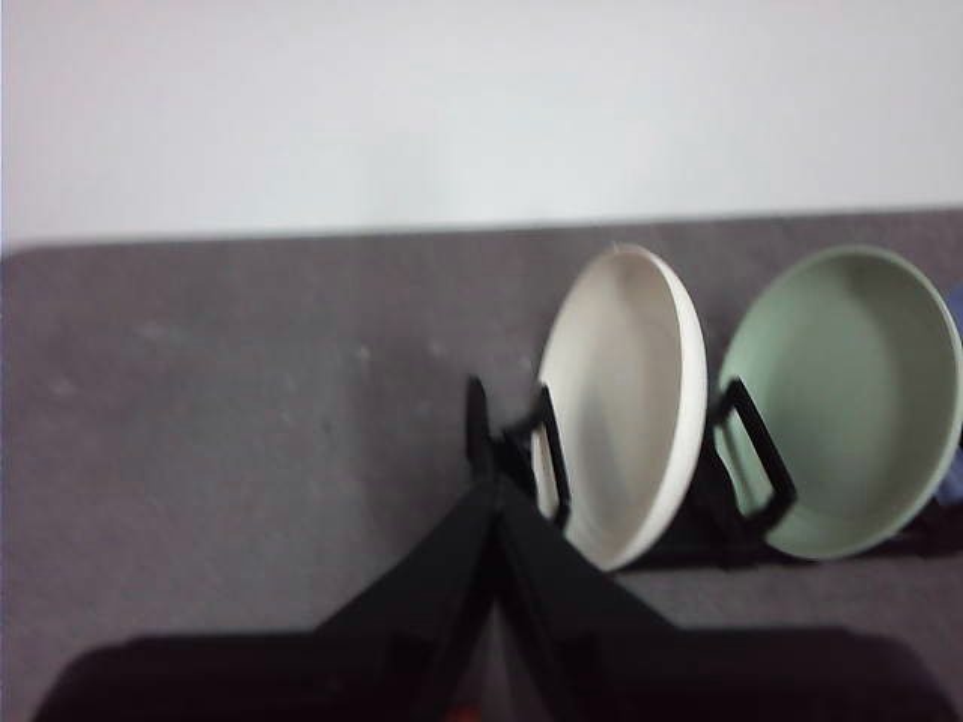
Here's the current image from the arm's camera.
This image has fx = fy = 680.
Q1. What's the fingertip-to-target distance if the target is the cream-white plate at 626,399? (in cm)
A1. 33.1 cm.

